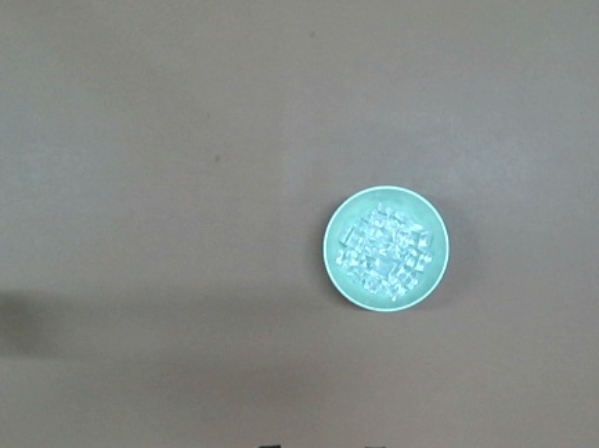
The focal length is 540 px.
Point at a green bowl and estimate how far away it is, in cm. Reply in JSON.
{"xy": [401, 199], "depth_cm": 59.9}
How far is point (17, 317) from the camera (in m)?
0.64
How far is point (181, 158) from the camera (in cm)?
61.8
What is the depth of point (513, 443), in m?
0.66
